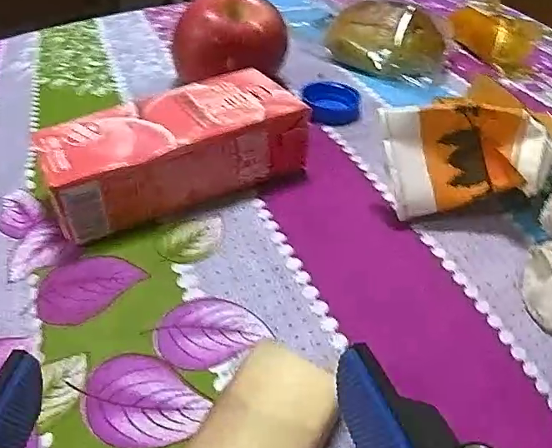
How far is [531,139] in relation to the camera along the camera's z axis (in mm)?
220

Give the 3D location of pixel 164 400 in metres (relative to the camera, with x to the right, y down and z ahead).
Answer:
(-0.037, 0.062, 0.168)

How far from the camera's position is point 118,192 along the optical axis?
22.0cm

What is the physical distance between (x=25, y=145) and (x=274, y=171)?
0.532 ft

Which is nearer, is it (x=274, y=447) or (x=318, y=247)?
(x=274, y=447)

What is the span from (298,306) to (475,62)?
32.6cm

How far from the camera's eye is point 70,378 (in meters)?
0.171

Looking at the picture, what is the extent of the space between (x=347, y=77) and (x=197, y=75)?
0.119 meters

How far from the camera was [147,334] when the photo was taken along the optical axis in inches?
7.47

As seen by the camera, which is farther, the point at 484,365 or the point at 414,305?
the point at 414,305

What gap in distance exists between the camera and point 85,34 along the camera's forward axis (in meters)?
0.460

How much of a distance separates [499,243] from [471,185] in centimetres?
3.2

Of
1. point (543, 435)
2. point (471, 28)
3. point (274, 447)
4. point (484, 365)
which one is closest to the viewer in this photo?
point (274, 447)

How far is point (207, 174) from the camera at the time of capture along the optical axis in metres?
0.241

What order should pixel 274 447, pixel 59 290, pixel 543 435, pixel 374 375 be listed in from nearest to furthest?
pixel 374 375 < pixel 274 447 < pixel 543 435 < pixel 59 290

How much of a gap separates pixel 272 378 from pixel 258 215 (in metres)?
0.112

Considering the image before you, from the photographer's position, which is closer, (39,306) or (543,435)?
(543,435)

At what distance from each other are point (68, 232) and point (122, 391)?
8.5 cm

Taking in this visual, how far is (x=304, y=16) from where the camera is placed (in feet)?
1.606

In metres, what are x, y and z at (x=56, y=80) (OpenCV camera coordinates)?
(-0.173, -0.117, 0.373)

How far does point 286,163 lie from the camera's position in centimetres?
26.3

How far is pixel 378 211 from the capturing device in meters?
0.251

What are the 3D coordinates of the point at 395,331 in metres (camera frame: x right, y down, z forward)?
(0.048, 0.041, 0.195)
